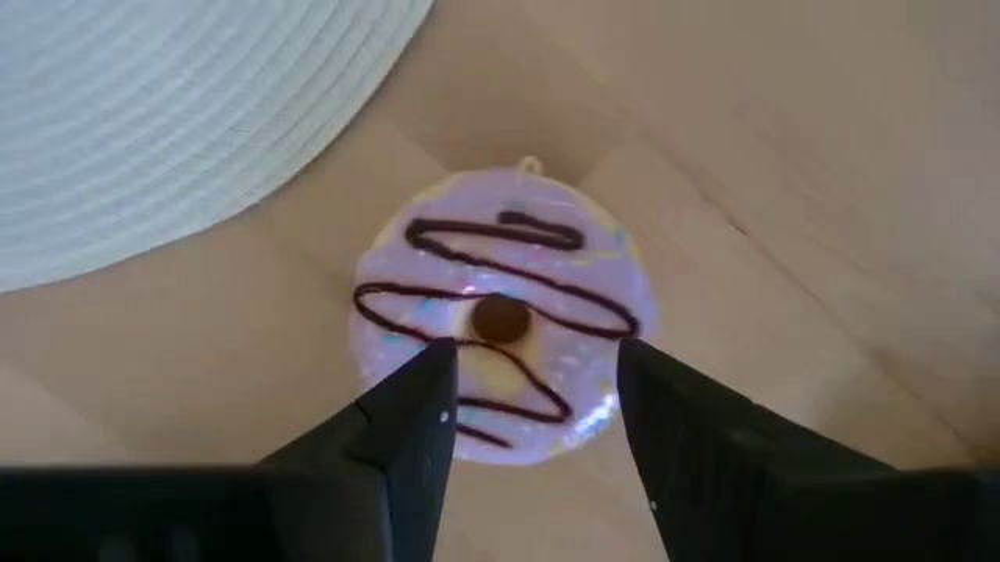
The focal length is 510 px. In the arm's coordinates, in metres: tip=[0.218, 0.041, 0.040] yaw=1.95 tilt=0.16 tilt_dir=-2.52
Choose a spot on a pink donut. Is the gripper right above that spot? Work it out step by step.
Pink donut: pixel (500, 305)
Going straight down, the gripper lands at: (545, 348)
Gap right in the image ≈ -0.010 m
Gap up in the image ≈ 0.009 m
Image right, in the arm's axes = (cos(yaw), sin(yaw)) = (cos(1.95), sin(1.95)) = (-0.370, 0.929)
Image up, in the arm's axes = (-sin(yaw), cos(yaw)) = (-0.929, -0.370)
Move = gap right × image right + gap up × image up = -0.010 × (-0.370, 0.929) + 0.009 × (-0.929, -0.370) = (-0.005, -0.013) m
Goal = tip + move = (0.218, 0.041) + (-0.005, -0.013) = (0.213, 0.028) m
Distance to move = √((-0.005)² + (-0.013)²) = 0.014 m
Lined up (within 0.02 m)? 0.014 < 0.02, so yes
